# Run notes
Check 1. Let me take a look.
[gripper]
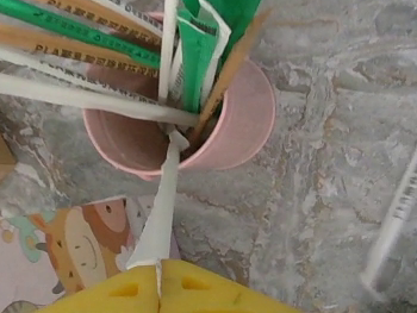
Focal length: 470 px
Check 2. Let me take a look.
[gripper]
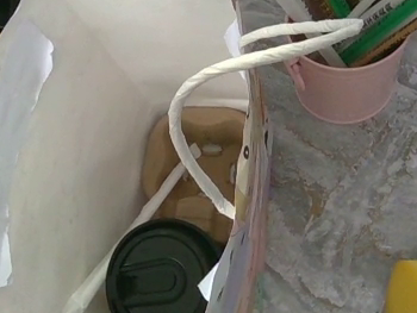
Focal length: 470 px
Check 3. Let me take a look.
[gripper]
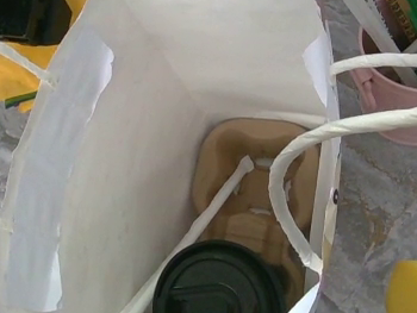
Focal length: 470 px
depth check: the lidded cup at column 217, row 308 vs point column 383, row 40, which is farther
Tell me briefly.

Looks like point column 383, row 40.

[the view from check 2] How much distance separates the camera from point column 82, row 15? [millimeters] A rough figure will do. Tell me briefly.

It's about 296 millimetres away.

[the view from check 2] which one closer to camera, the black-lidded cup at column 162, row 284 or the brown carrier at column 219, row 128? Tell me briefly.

The black-lidded cup is in front.

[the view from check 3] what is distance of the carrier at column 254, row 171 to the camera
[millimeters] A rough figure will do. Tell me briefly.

457 millimetres, roughly.

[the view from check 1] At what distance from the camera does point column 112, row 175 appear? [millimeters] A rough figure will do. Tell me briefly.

Point column 112, row 175 sits about 403 millimetres away.

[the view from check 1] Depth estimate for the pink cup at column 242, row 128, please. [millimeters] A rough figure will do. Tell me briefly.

It's roughly 289 millimetres from the lens.

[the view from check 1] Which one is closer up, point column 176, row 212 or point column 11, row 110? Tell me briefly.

Point column 176, row 212 is the nearer one.

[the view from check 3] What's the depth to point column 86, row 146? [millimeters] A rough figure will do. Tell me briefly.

The depth is 272 millimetres.

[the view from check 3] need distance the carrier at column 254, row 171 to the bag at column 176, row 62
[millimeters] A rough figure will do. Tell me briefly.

Estimated: 160 millimetres.

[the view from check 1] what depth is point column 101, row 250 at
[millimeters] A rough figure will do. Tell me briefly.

Maybe 280 millimetres.

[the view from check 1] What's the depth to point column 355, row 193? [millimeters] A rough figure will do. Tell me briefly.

I'd say 333 millimetres.

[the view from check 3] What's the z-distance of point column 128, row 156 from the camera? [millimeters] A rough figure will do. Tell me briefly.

I'd say 324 millimetres.

